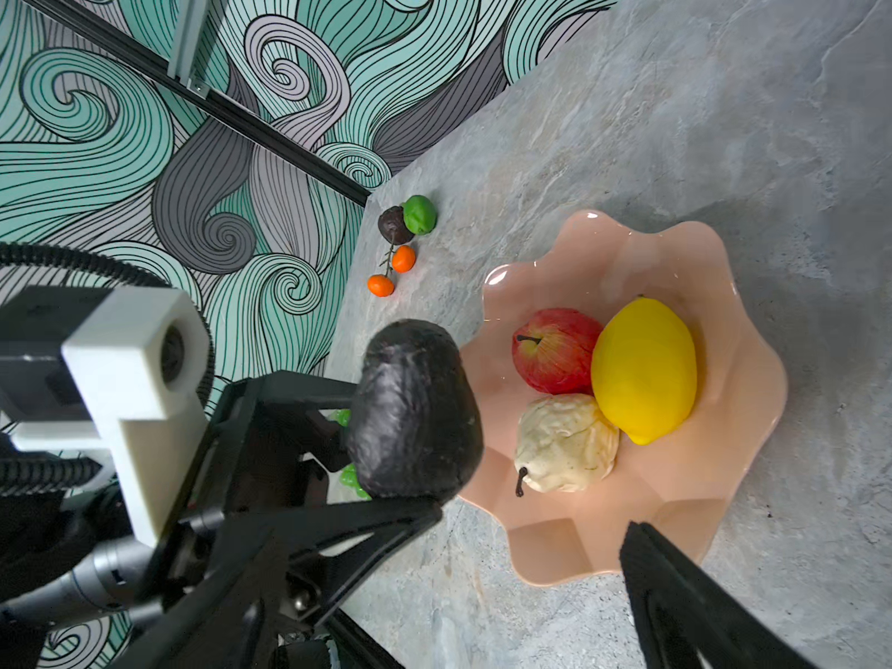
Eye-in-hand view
Prompt: If I stand where the camera is, which way do I move my hand to go from the apple to the avocado, right or left?
Response: Left.

Prompt: Coming at the apple from the side opposite the gripper: is that from the right or left in the image?
Response: Right.

Prompt: Suppose someone insists the avocado is not farther from the camera than the apple. Are they right or wrong?
Response: Right.

